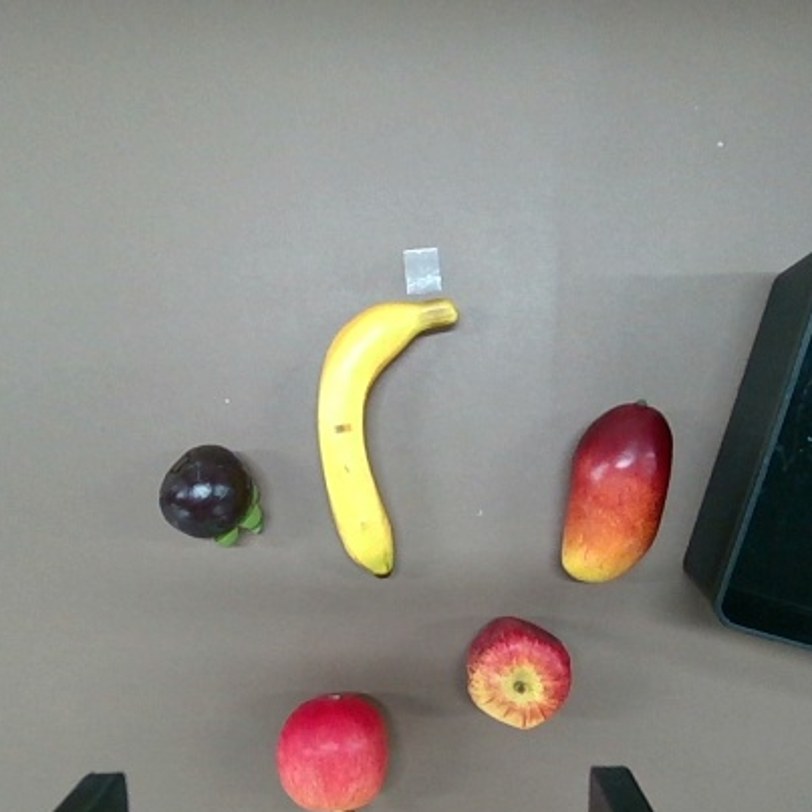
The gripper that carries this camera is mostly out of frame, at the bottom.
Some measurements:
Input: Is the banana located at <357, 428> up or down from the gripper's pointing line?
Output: It's up in the gripper's frame.
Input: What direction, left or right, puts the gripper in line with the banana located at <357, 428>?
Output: Left for the banana located at <357, 428>.
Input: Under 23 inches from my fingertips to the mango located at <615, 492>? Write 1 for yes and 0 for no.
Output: 1
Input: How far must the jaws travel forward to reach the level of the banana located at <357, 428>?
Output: Estimated 353 millimeters.
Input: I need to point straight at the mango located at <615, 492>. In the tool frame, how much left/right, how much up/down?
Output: Go 136 millimeters right and 33 millimeters up.
